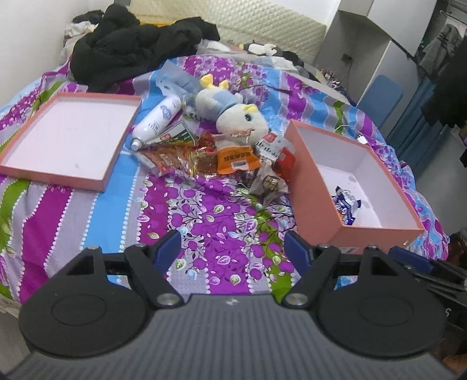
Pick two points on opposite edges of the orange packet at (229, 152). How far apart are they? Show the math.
True span ≈ 7.8 cm
Opposite edges: (217, 154), (252, 149)
Apparent span = √((252 - 217)² + (154 - 149)²) = 35 px
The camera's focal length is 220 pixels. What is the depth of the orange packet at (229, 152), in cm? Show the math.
Distance from the camera = focal length · true span / apparent span = 220 · 7.8 / 35 = 49.0 cm
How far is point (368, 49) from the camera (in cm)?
155.5
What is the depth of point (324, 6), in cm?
147.3
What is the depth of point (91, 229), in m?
0.297
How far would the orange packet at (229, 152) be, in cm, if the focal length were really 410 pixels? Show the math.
Distance from the camera = focal length · true span / apparent span = 410 · 7.8 / 35 = 91.4 cm
